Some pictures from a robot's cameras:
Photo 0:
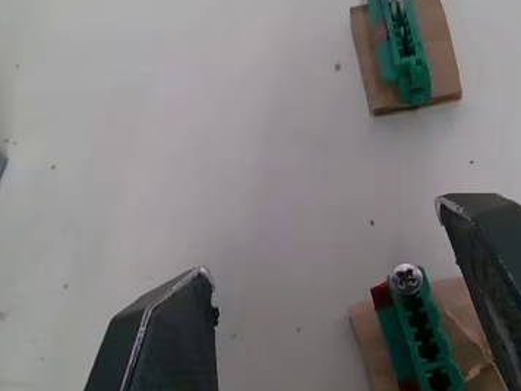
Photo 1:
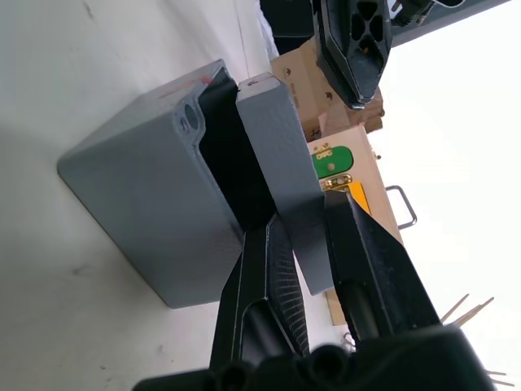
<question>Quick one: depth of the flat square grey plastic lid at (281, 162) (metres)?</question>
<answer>0.088 m</answer>
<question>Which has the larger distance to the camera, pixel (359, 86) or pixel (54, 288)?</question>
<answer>pixel (359, 86)</answer>
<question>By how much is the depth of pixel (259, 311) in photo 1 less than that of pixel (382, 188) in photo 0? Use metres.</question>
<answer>0.072 m</answer>
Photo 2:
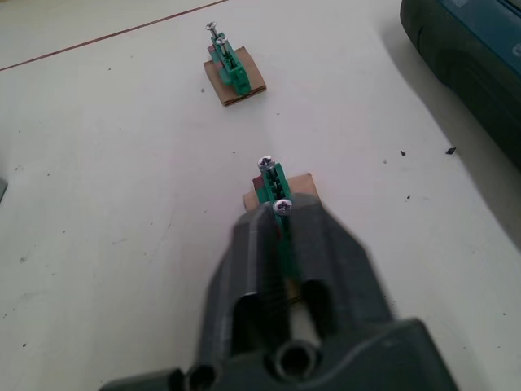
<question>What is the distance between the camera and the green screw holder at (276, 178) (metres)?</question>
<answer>0.112 m</answer>
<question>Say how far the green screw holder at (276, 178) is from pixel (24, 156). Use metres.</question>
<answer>0.128 m</answer>
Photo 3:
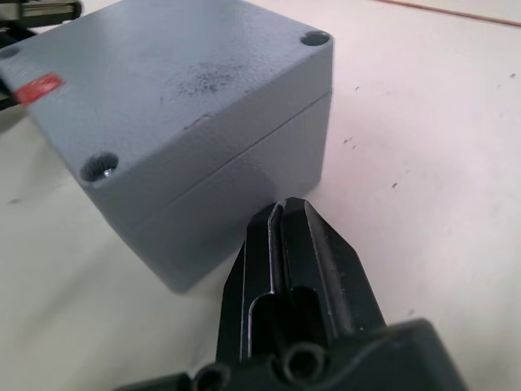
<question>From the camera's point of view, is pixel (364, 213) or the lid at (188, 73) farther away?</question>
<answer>pixel (364, 213)</answer>
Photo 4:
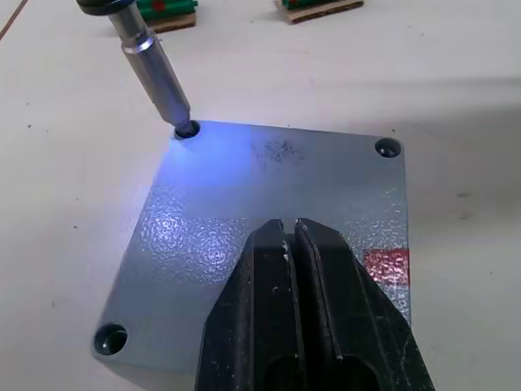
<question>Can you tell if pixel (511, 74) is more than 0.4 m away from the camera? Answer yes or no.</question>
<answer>no</answer>
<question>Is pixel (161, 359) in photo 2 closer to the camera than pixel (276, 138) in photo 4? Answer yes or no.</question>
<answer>yes</answer>
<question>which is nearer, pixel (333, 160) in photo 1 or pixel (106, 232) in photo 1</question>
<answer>pixel (106, 232) in photo 1</answer>
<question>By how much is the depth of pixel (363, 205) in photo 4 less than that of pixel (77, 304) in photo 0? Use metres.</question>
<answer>0.031 m</answer>
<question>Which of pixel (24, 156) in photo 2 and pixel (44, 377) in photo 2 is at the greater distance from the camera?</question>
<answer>pixel (24, 156) in photo 2</answer>
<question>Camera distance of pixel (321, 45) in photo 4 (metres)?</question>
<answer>0.238 m</answer>
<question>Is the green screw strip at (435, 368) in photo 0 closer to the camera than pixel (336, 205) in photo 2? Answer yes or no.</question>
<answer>yes</answer>
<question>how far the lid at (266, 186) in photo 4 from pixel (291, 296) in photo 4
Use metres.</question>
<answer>0.050 m</answer>
